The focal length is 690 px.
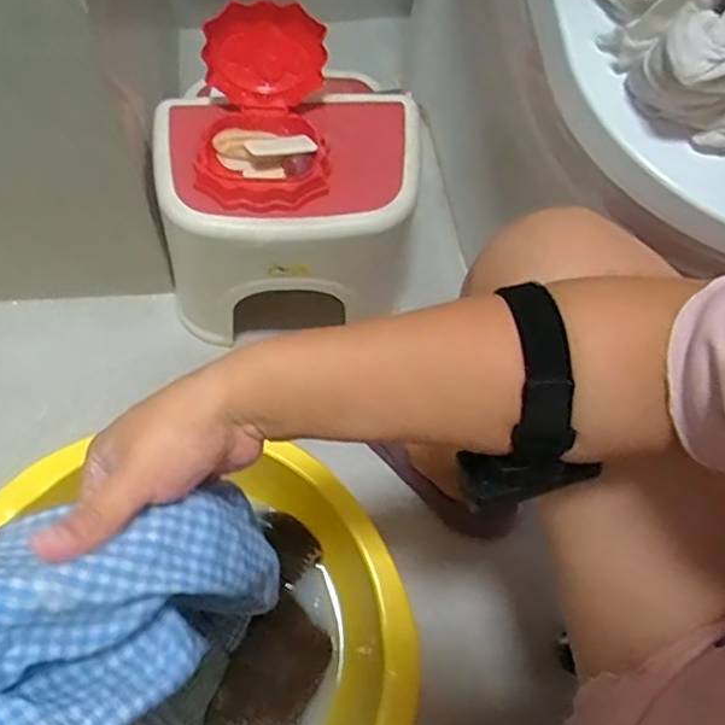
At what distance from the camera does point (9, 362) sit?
0.81 metres

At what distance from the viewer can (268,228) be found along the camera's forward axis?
0.66 m

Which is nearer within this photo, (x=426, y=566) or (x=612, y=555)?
(x=612, y=555)

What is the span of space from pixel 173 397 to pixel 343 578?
1.455 ft

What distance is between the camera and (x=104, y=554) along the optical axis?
11.41 inches

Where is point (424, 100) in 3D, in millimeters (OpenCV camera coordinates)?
(84, -377, 994)

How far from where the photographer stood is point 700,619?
1.369 ft

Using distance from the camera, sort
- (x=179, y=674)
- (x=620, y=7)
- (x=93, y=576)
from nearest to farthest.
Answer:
1. (x=93, y=576)
2. (x=179, y=674)
3. (x=620, y=7)

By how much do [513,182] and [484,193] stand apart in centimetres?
11.4

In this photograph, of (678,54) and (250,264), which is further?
(250,264)

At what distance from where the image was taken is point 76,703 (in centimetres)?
28.1

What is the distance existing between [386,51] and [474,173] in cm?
34.7

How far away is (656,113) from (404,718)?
1.605 ft

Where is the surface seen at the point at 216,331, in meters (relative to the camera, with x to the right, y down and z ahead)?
(-0.185, -0.040, 0.845)

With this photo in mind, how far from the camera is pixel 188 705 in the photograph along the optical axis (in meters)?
0.64

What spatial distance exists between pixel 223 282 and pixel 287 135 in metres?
0.17

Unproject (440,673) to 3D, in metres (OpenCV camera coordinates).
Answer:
(0.079, 0.330, 0.760)

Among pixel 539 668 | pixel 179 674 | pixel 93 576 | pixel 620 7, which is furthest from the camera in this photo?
pixel 539 668

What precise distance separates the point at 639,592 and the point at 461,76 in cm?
63.5

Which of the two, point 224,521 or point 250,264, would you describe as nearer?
point 224,521

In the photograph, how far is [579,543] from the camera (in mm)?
447

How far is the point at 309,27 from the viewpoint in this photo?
0.66m

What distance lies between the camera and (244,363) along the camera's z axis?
12.67 inches
